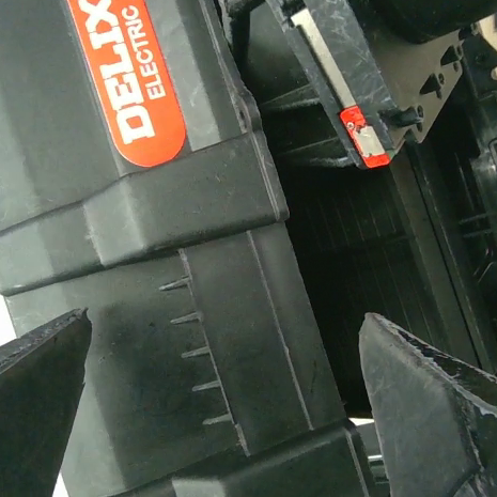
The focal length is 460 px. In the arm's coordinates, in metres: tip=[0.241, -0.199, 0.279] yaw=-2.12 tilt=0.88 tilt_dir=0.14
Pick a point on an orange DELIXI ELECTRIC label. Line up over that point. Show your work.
Orange DELIXI ELECTRIC label: pixel (109, 13)
Where the gripper would land: (239, 313)
Gap right in the picture: about -0.057 m
Gap up in the picture: about 0.100 m
Picture right, in the arm's axes = (cos(yaw), sin(yaw)) = (cos(-2.12), sin(-2.12)) = (-0.522, -0.853)
Picture up, in the arm's axes = (-sin(yaw), cos(yaw)) = (0.853, -0.522)
Move = gap right * picture right + gap up * picture up = -0.057 * (-0.522, -0.853) + 0.100 * (0.853, -0.522) = (0.115, -0.004) m
Target = tip + move = (0.241, -0.199) + (0.115, -0.004) = (0.356, -0.203) m
Length of the move = sqrt(0.115^2 + (-0.004)^2) = 0.115 m
Already lined up (within 0.02 m)? 0.115 >= 0.02, so no
